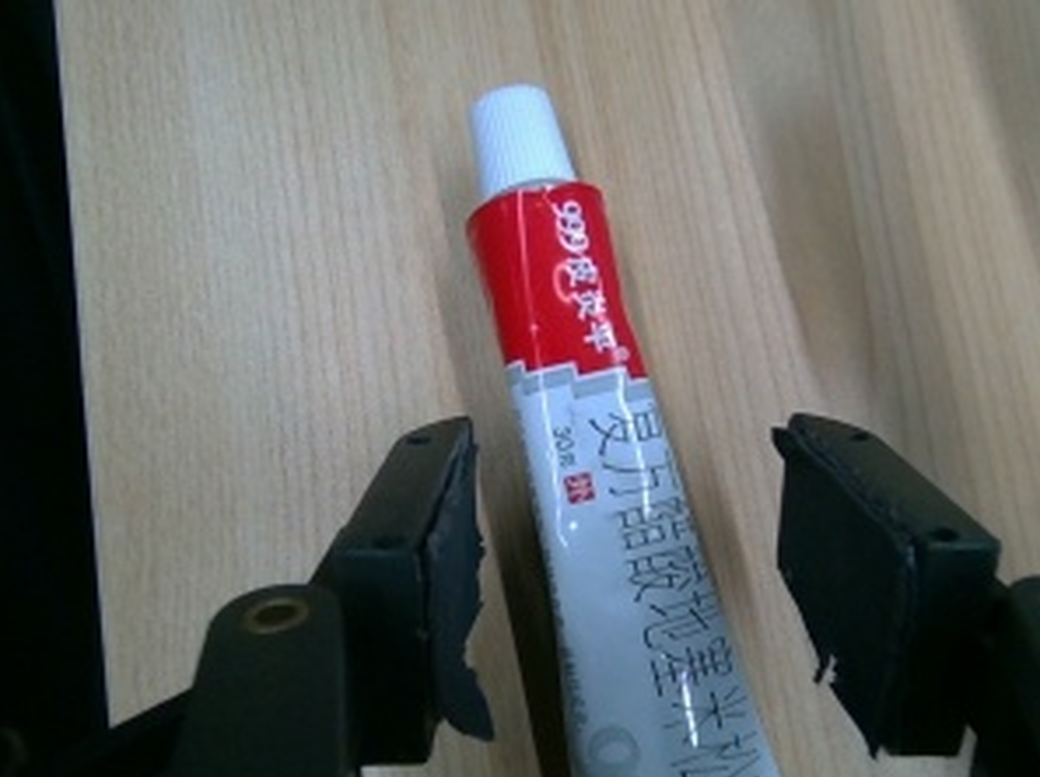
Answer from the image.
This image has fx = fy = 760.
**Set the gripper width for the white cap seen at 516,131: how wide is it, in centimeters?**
1.2cm.

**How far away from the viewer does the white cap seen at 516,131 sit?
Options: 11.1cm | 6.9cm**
11.1cm

